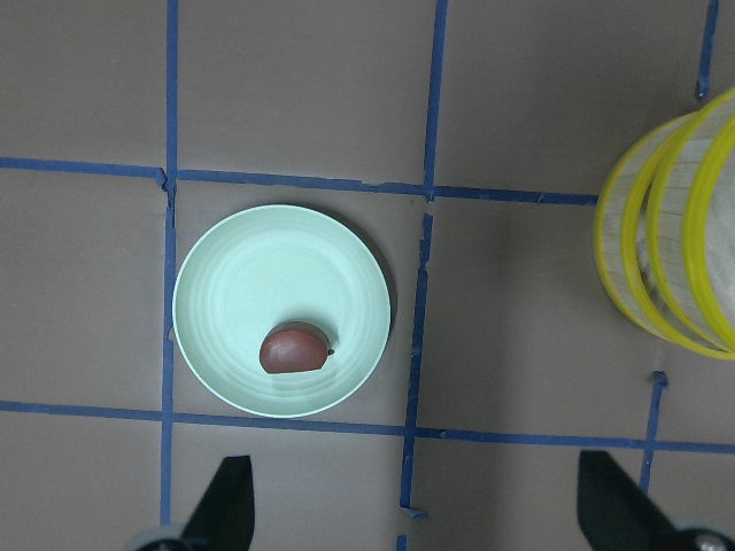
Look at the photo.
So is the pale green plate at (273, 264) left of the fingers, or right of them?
Looks like left.
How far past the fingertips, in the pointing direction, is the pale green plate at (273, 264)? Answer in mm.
352 mm forward.
